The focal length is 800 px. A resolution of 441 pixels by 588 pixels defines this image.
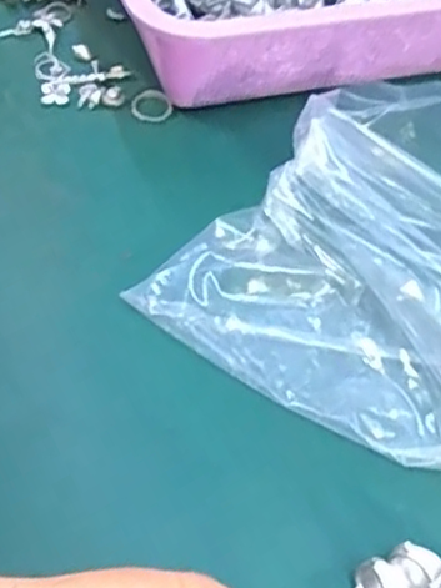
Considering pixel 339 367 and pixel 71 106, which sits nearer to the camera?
pixel 339 367

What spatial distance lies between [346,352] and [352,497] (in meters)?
0.073

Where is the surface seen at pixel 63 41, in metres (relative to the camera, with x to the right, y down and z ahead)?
(-0.100, -0.160, 0.496)

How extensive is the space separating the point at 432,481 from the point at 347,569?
0.057m

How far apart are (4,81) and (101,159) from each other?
0.084 meters

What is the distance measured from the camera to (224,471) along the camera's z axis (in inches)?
14.00

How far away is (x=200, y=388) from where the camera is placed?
37.5 cm

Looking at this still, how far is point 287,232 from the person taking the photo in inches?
16.04

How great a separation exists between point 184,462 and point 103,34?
0.297 meters

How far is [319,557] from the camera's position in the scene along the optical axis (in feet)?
1.103

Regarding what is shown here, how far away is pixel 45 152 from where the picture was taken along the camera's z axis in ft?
1.475

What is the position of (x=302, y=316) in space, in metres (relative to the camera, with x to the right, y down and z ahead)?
(0.040, 0.011, 0.400)

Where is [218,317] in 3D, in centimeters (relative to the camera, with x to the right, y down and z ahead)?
(-0.2, 1.1, 39.6)

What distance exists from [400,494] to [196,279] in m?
0.136

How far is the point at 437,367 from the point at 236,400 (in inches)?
3.89

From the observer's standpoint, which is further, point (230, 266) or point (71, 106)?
point (71, 106)

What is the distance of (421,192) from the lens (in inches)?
14.32

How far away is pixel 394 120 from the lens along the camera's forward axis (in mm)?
431

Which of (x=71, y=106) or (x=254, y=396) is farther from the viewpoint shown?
(x=71, y=106)

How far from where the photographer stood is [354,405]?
37.5 cm

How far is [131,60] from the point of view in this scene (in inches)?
19.76
